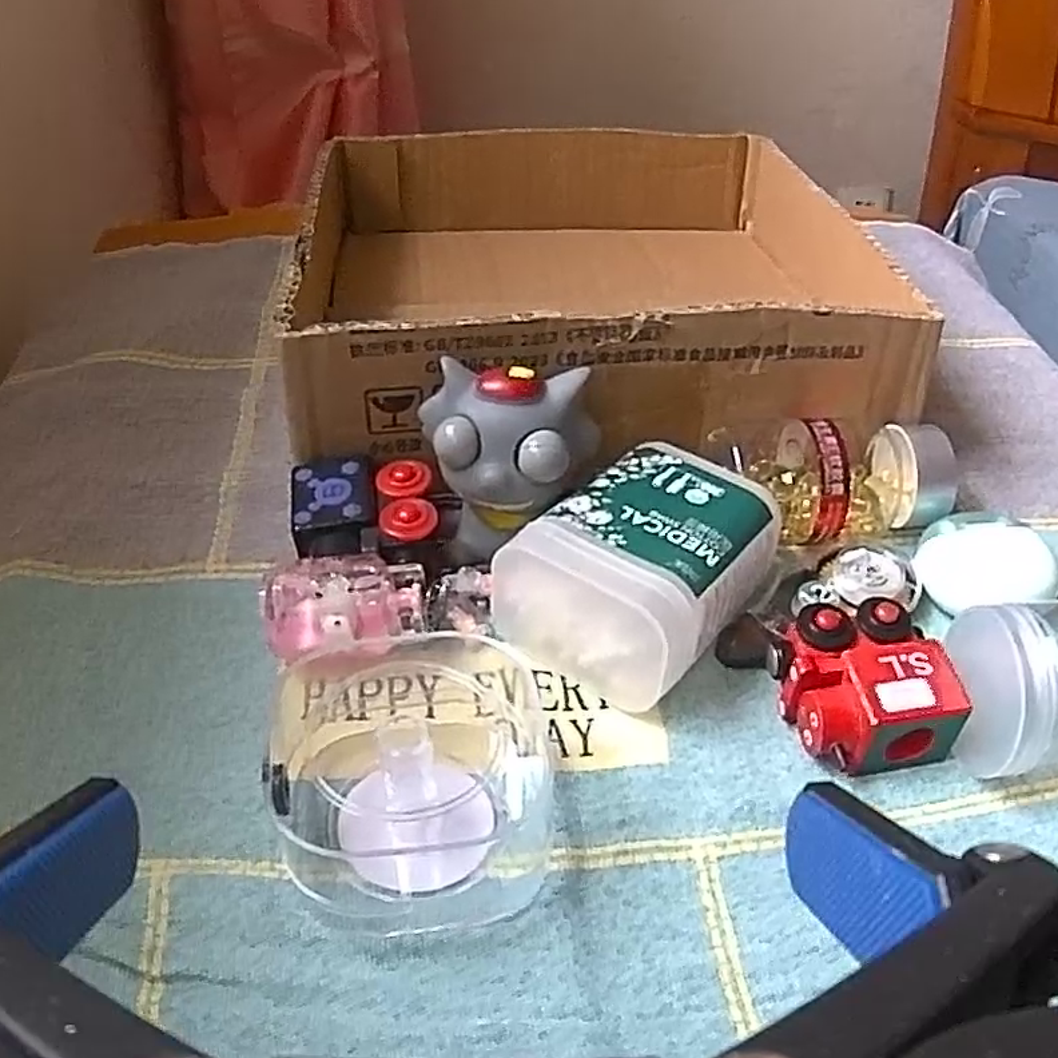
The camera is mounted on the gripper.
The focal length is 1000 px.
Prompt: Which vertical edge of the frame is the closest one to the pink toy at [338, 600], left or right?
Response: Left.

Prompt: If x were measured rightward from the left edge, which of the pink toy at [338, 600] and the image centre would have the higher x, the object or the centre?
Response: The centre.

